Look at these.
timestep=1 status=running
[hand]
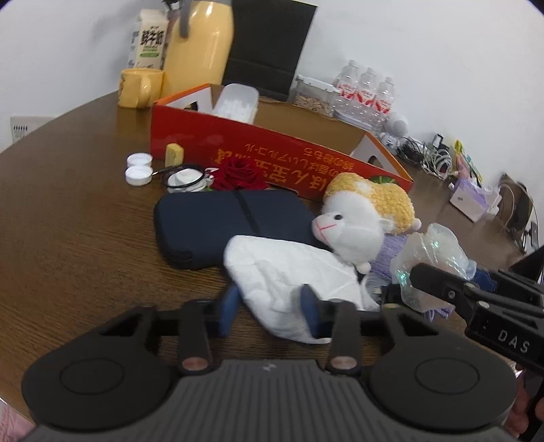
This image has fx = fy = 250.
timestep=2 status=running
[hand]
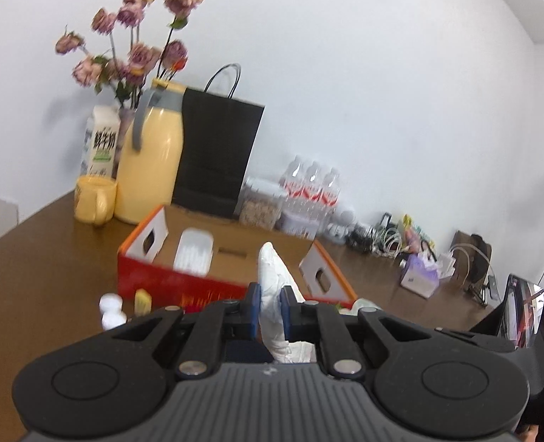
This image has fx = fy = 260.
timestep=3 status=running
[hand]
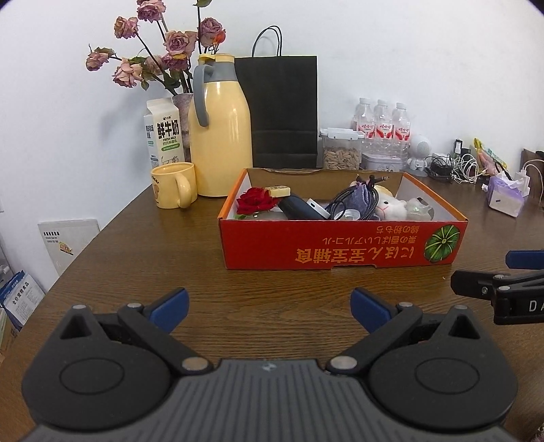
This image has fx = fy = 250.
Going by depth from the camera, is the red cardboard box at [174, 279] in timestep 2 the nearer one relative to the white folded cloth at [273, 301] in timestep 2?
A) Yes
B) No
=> B
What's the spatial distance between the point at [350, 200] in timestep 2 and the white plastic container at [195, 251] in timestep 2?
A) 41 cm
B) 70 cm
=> B
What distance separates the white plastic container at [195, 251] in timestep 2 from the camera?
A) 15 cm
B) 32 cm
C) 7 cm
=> B
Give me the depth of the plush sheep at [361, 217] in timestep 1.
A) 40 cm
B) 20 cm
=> B
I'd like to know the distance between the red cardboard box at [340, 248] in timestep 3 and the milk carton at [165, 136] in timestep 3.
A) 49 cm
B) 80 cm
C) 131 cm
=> A
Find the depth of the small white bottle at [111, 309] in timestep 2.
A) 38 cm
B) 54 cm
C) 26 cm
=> C
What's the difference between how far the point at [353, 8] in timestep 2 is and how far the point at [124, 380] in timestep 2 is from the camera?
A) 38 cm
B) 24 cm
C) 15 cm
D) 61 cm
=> D
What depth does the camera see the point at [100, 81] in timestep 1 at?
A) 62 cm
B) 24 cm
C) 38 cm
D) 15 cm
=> A
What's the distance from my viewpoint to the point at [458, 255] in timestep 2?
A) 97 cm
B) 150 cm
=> A
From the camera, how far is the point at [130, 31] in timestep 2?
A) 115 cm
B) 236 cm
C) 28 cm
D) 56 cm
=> D
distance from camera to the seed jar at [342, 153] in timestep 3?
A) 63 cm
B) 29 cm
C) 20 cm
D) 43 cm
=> A
